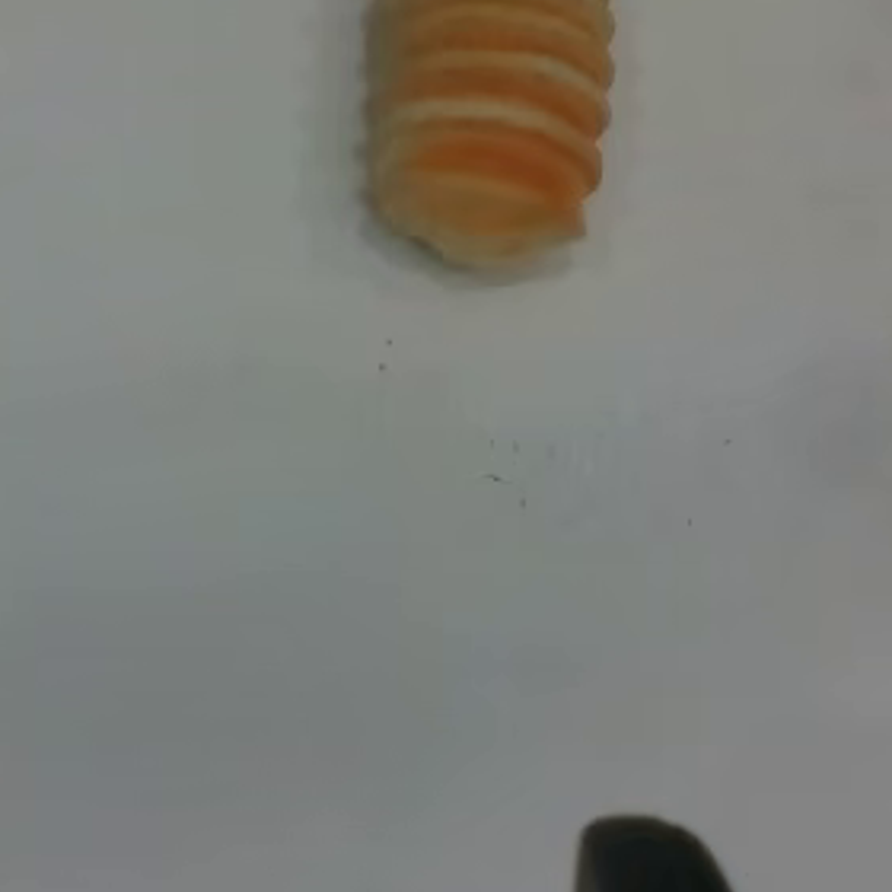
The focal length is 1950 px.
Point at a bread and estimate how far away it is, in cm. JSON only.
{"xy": [489, 68], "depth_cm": 49.4}
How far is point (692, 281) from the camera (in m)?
0.513
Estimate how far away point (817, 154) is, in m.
0.531
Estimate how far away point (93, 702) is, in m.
0.459
